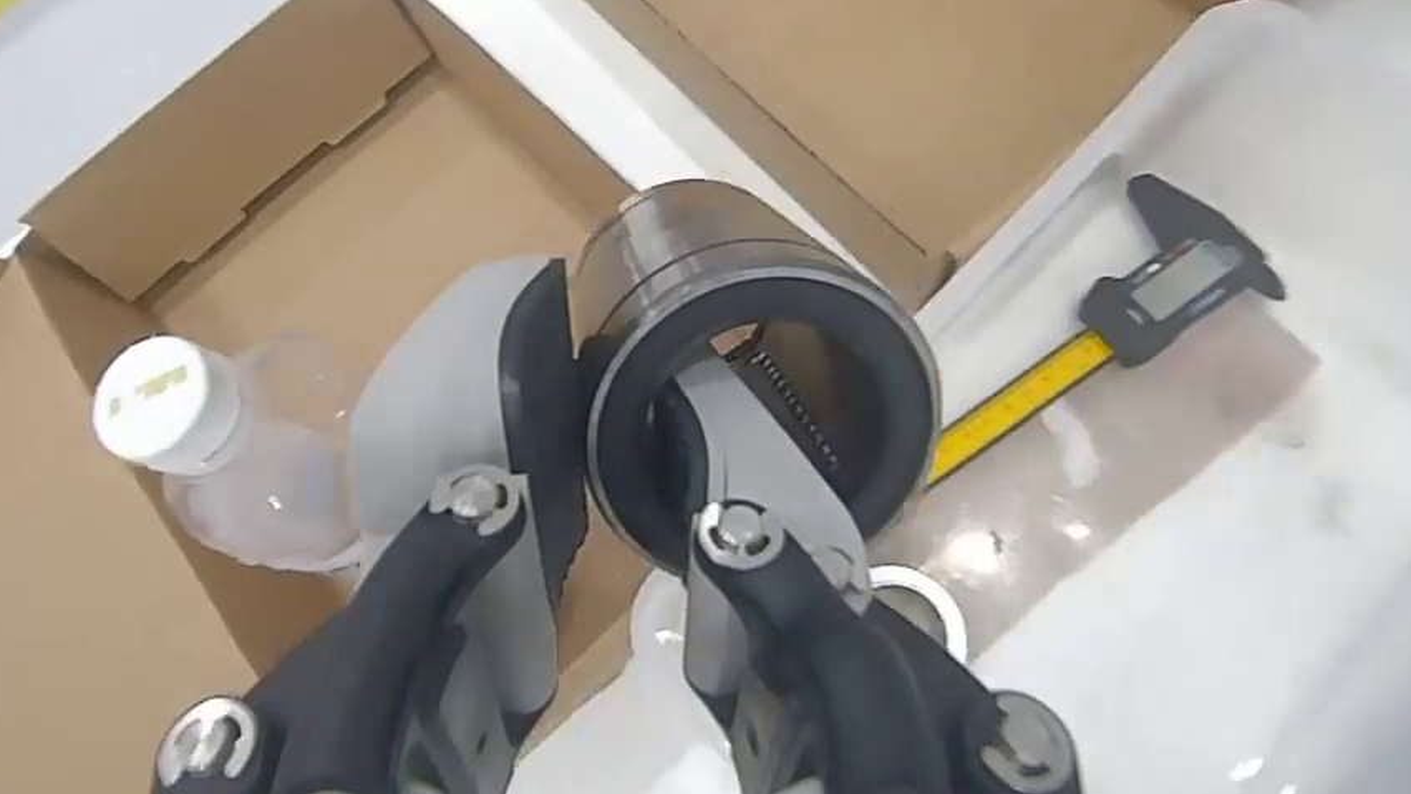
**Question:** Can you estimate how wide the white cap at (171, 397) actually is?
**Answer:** 1.3 inches

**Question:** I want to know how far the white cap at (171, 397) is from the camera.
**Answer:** 7.0 inches

